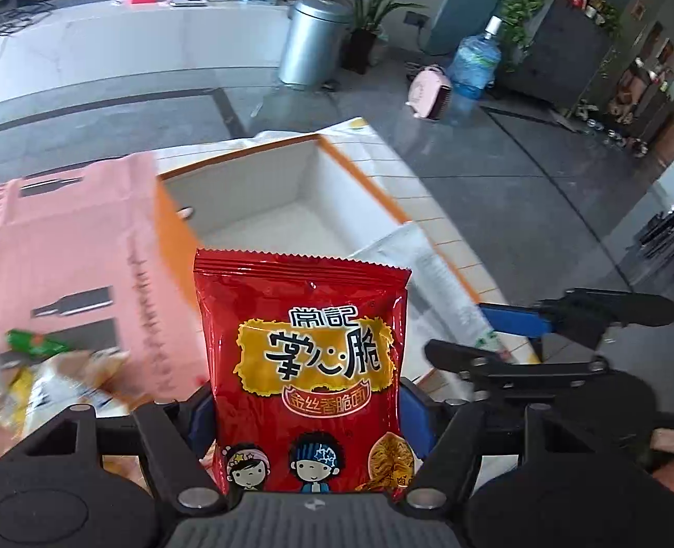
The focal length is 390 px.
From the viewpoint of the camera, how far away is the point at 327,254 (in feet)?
1.585

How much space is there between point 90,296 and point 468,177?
149.4 centimetres

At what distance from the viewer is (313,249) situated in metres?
0.482

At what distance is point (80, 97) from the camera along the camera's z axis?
3.798ft

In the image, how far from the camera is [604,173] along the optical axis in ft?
7.951

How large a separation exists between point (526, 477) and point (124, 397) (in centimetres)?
34.9

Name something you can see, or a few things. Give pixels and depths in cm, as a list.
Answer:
- red snack bag [307, 361]: 12.8 cm
- pink mat [53, 257]: 36.0 cm

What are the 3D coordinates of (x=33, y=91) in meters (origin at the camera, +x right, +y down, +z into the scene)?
(-1.233, -0.785, 1.094)

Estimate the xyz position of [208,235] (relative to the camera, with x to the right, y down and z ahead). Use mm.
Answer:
(-153, -48, 444)

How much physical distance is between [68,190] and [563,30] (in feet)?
9.742

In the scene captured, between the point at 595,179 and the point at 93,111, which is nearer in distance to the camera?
the point at 93,111

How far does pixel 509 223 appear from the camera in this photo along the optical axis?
4.671 feet

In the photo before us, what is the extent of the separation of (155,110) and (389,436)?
1432 mm

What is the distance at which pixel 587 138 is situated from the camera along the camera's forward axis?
111.90 inches

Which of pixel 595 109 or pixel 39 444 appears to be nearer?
pixel 39 444

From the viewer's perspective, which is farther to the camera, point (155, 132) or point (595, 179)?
point (595, 179)

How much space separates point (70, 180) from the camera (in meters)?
0.431

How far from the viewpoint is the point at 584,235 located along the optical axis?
1644mm
